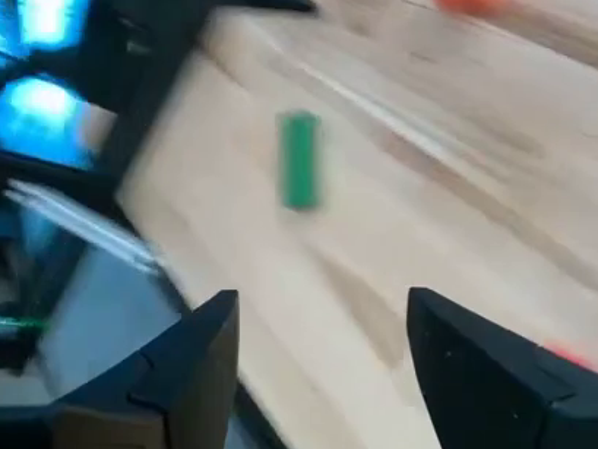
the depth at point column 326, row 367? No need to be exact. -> 14 in
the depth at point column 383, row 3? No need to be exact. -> 14 in
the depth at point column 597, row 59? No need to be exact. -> 11 in
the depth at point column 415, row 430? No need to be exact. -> 12 in
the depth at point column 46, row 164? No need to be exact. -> 20 in
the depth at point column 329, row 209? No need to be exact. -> 14 in
